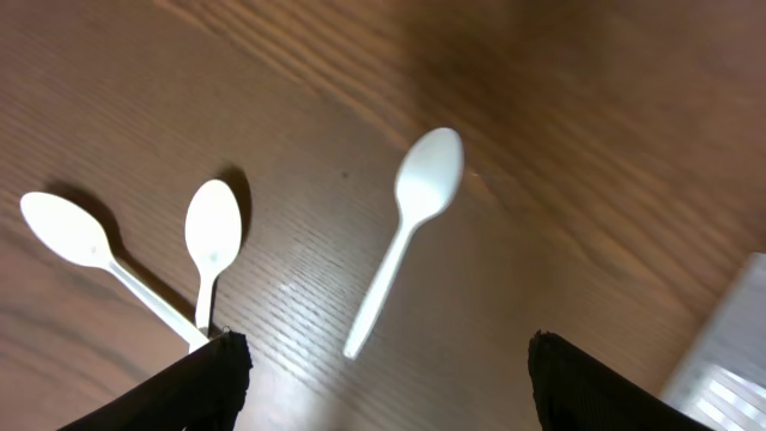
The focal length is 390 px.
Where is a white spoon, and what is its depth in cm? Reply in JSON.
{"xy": [213, 220], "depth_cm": 25.3}
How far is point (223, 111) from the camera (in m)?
0.255
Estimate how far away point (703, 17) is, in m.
0.242
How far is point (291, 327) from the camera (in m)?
0.273
